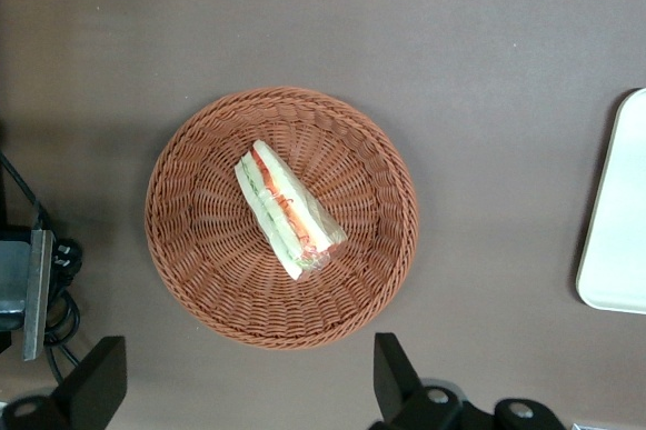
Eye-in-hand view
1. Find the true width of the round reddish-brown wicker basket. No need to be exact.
approximately 289 mm
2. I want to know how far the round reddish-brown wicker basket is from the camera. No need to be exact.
approximately 487 mm
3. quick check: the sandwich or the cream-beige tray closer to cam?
the sandwich
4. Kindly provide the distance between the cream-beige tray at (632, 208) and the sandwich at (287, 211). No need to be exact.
approximately 404 mm
